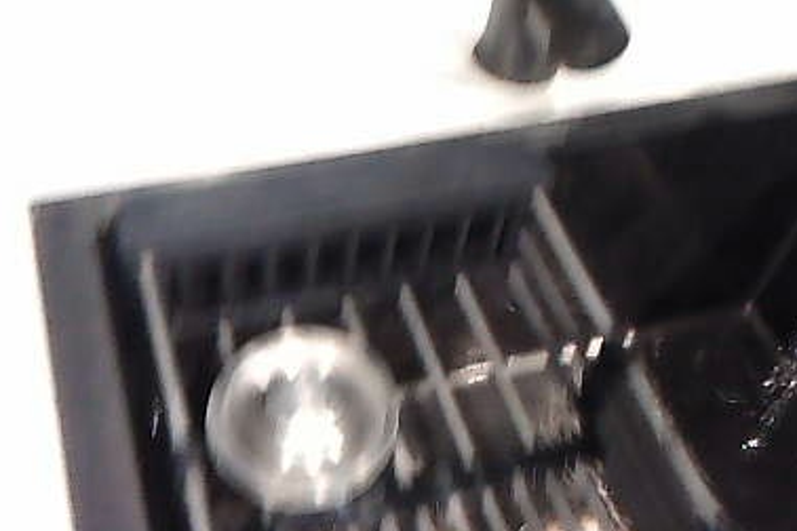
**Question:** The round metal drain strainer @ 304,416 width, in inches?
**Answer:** 3.4

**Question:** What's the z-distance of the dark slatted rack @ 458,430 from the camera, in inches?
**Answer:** 18.0

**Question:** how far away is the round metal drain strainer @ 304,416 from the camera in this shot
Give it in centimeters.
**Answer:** 43.6

